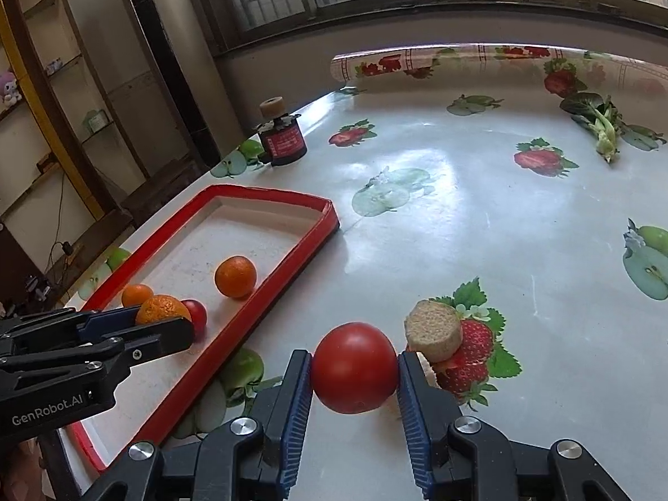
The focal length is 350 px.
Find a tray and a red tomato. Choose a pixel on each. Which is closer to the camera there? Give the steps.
Tray: at (275, 227), depth ≈ 35.1 cm
Red tomato: at (353, 362), depth ≈ 11.0 cm
Comparison: 11.0 < 35.1
Answer: red tomato
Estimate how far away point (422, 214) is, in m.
0.31
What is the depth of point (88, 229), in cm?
167.3
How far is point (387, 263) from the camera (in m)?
0.28
